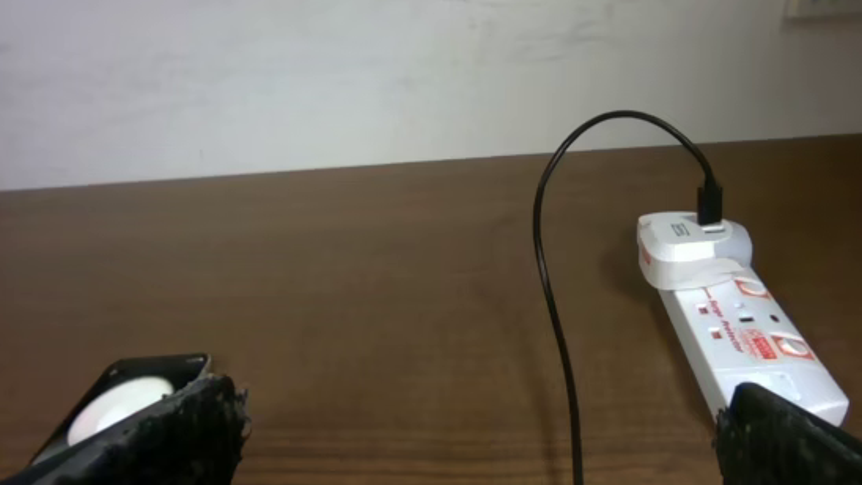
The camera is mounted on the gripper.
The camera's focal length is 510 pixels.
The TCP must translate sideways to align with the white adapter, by 14.9 cm right.
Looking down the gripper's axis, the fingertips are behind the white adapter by 16.8 cm.
